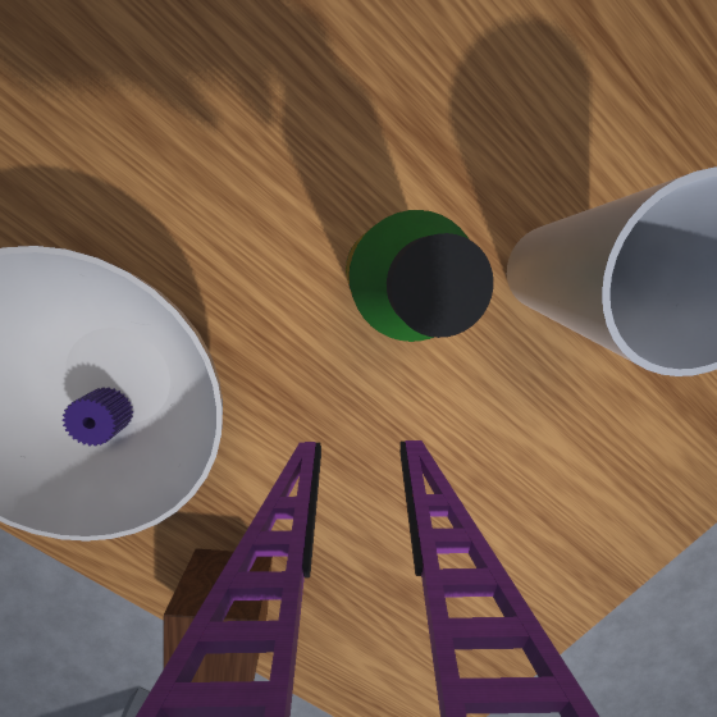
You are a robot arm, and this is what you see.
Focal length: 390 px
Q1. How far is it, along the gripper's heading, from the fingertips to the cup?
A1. 12.0 centimetres

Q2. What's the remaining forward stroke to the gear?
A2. 10.1 centimetres

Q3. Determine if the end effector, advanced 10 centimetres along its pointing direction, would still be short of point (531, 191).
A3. yes

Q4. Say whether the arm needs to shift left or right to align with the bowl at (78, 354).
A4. left

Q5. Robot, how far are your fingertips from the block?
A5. 22.1 centimetres

